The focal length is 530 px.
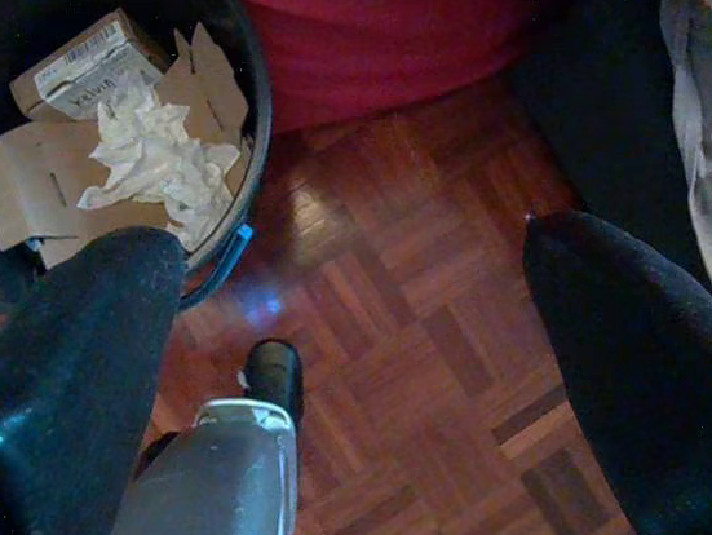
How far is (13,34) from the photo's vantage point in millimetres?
431

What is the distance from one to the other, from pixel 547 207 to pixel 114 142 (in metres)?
0.504

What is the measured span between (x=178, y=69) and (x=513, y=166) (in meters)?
0.406

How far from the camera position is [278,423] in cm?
33.1

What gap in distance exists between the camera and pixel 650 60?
42.2 centimetres

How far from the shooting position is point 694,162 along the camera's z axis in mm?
419

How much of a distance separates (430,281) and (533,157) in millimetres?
203

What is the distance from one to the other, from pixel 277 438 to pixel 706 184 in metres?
0.393

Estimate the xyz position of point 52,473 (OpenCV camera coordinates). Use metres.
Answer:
(-0.034, 0.023, 0.057)

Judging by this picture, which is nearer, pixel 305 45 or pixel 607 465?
pixel 607 465

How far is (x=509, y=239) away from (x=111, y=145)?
1.527 ft

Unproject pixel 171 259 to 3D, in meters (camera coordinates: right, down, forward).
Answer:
(-0.033, -0.001, 0.093)

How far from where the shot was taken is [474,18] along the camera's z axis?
0.495 meters

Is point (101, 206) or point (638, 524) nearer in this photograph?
point (638, 524)

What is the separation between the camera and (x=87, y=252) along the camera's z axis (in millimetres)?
79

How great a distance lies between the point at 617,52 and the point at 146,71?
42.2cm

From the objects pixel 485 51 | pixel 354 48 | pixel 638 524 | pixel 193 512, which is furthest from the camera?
pixel 485 51

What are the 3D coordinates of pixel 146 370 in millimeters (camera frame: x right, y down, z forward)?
(-34, 16, 82)

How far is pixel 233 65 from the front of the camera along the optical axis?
40.4 centimetres

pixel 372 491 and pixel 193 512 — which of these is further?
pixel 372 491

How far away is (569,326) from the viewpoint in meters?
0.086

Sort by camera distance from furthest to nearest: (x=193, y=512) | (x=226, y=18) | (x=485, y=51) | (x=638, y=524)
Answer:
(x=485, y=51)
(x=226, y=18)
(x=193, y=512)
(x=638, y=524)

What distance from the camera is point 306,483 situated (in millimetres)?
651
